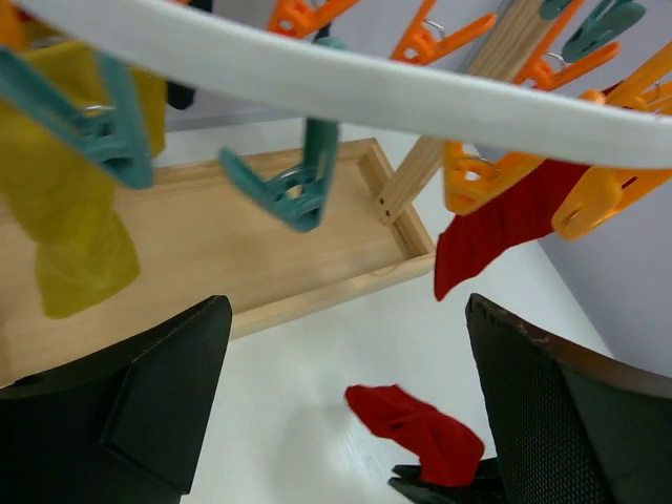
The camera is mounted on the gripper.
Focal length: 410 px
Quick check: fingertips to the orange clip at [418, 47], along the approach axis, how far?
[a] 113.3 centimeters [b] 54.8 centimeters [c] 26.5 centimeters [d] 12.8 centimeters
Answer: [d] 12.8 centimeters
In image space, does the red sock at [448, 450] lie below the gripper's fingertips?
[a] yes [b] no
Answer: [a] yes
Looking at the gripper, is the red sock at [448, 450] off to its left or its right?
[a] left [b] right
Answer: [b] right
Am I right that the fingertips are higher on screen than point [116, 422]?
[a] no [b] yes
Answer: [b] yes
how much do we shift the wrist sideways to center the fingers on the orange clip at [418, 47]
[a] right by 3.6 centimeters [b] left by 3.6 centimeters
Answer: [a] right by 3.6 centimeters
